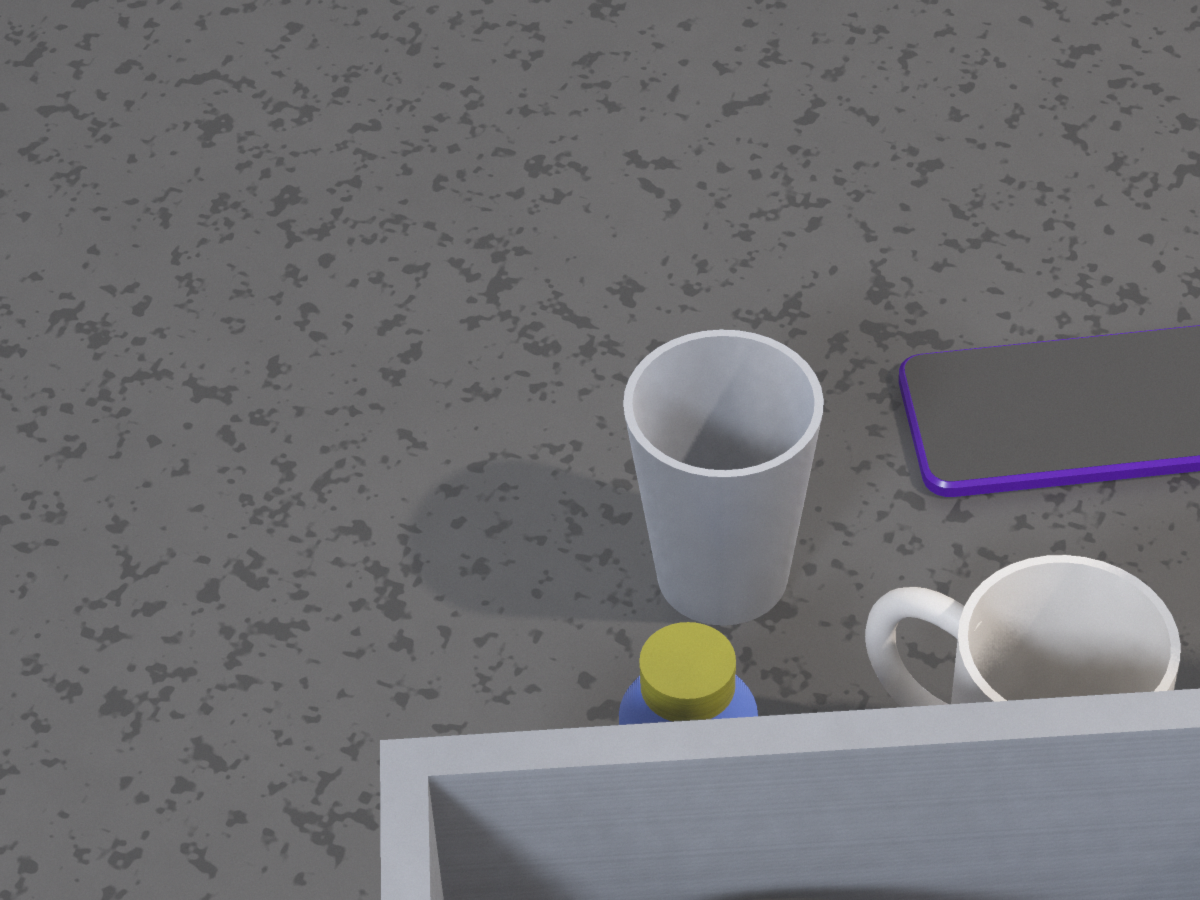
1. What depth would a depth sensor at the camera report for pixel (642, 586)? Give it in centimetres. Digits only.
104.3
2. Tell me the distance between pixel (923, 648) and pixel (1012, 31). Give it in centimetres. Digits only.
33.7
3. Depth estimate for the cup @ (723, 425), please. Give it in centimetres. Digits only.
102.4
4. Which object, pixel (1012, 31) or pixel (117, 715), has more distance to the camera?
pixel (1012, 31)
